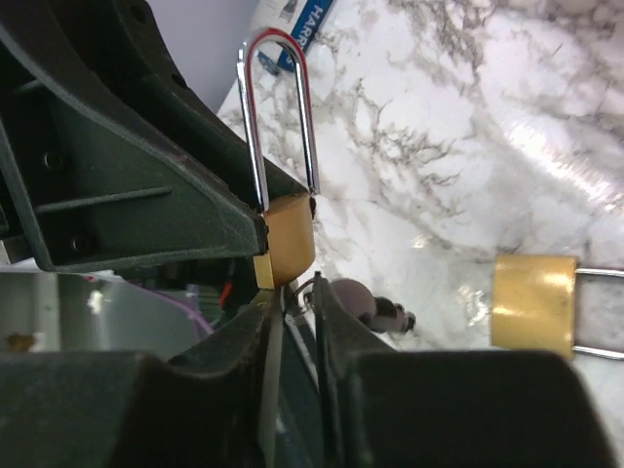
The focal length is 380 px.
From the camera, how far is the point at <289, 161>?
about 488 millimeters
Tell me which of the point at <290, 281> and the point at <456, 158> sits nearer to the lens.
the point at <290, 281>
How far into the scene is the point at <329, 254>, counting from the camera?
about 415 millimeters
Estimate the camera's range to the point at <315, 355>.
about 411 millimeters
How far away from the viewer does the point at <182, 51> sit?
about 582 millimeters
